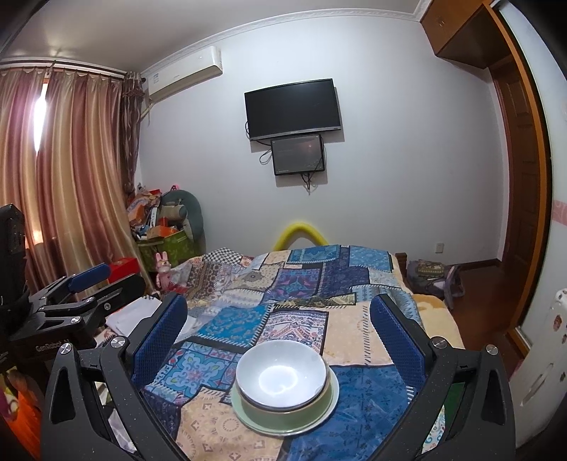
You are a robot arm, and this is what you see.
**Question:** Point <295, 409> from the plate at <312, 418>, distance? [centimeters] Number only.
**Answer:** 4.7

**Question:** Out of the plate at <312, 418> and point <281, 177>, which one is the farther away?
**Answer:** point <281, 177>

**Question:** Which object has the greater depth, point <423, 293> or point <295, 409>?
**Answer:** point <423, 293>

